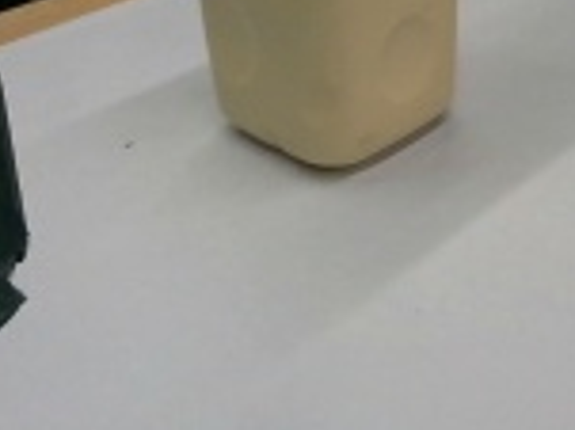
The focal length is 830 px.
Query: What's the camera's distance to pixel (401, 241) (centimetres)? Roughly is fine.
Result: about 29 centimetres
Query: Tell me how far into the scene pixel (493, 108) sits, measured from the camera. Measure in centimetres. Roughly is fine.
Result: about 36 centimetres
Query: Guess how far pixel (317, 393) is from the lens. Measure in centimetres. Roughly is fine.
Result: about 24 centimetres
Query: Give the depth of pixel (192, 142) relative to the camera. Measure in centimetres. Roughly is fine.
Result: about 36 centimetres
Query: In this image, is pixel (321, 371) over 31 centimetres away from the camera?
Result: no
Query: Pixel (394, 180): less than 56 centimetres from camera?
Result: yes
